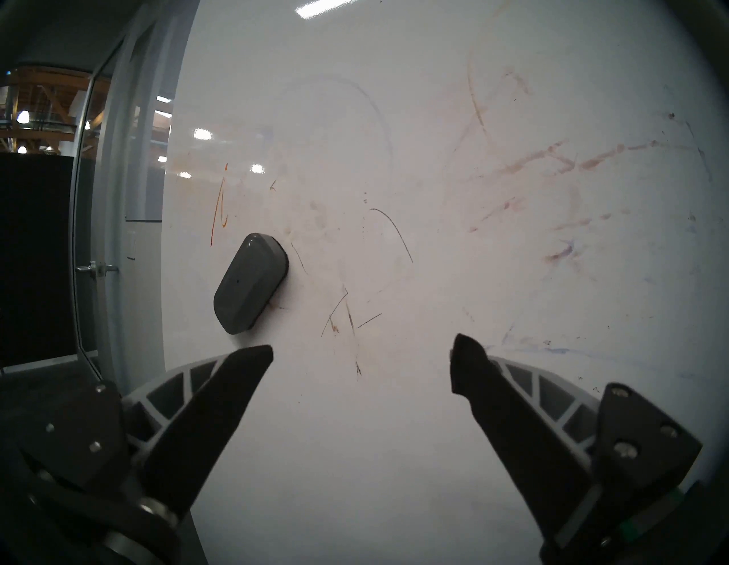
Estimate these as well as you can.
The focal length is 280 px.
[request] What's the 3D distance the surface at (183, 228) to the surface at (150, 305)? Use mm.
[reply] Around 1034 millimetres, point to point.
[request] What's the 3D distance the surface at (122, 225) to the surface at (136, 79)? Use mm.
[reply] Around 813 millimetres, point to point.
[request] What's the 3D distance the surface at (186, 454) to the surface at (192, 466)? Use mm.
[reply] Around 5 millimetres, point to point.
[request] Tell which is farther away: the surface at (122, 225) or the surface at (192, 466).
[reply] Looks like the surface at (122, 225).
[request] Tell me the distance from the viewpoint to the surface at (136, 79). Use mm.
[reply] I'd say 1192 millimetres.
